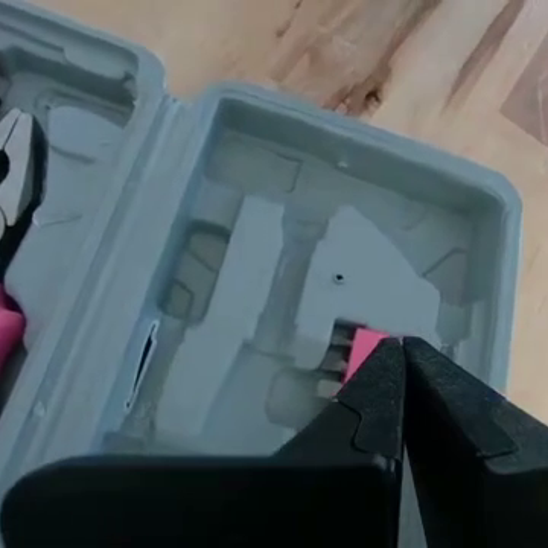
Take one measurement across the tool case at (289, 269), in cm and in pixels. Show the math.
True size ≈ 15.9 cm
Edges: (9, 272), (517, 268)
Apparent size = √((517 − 9)² + (272 − 268)²) = 508 px
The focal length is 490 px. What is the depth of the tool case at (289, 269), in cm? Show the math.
Depth = focal length × true size ÷ apparent size = 490 × 15.9 ÷ 508 = 15.3 cm
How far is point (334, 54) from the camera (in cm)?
21.0
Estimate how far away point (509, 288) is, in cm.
16.9
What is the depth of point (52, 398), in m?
0.124
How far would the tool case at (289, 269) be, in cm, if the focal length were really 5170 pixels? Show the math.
Depth = focal length × true size ÷ apparent size = 5170 × 15.9 ÷ 508 = 161.8 cm
